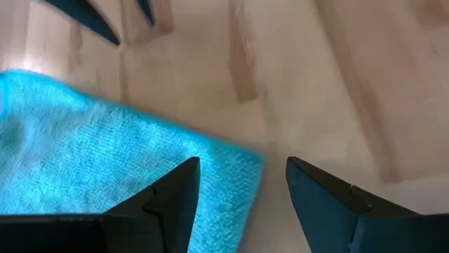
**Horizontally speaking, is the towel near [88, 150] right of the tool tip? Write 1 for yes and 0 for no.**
0

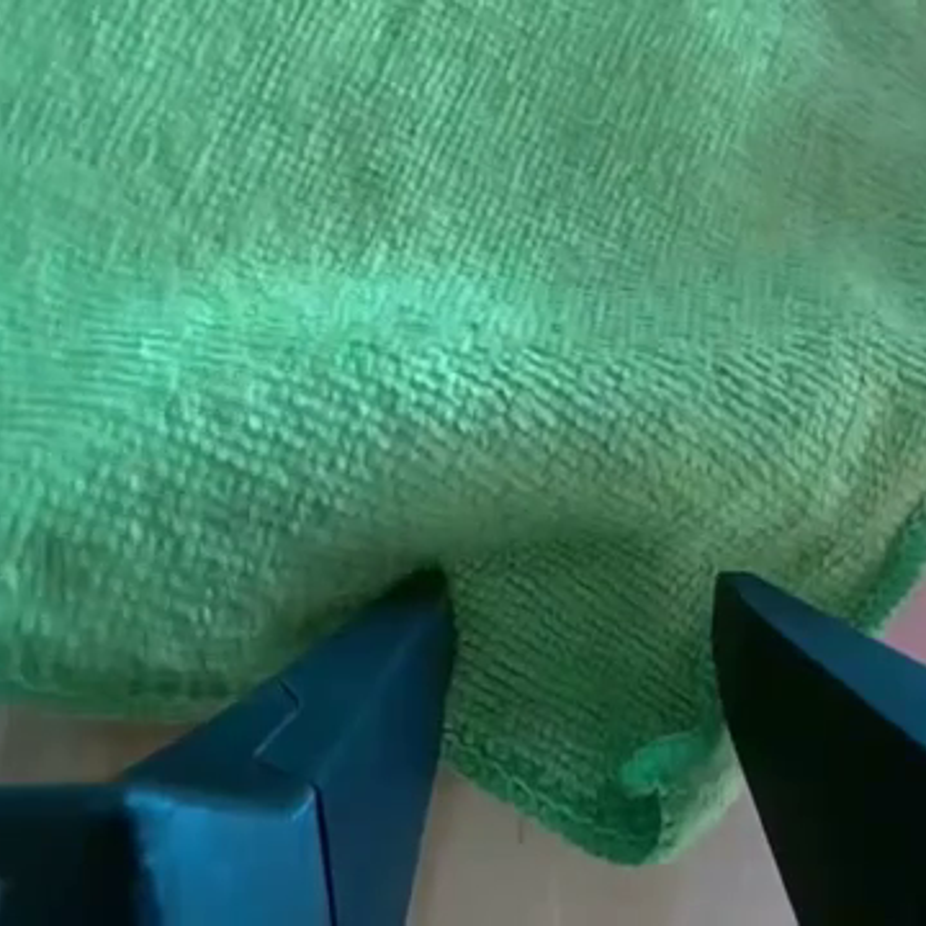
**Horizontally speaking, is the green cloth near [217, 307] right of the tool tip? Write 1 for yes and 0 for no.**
0

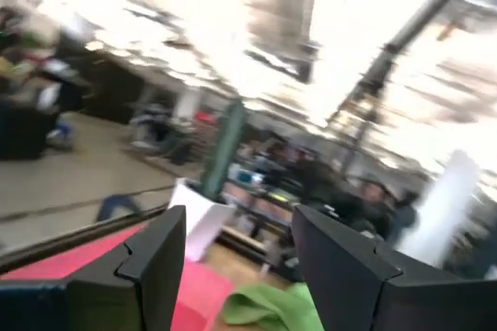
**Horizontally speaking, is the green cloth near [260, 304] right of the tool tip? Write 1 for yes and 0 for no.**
1

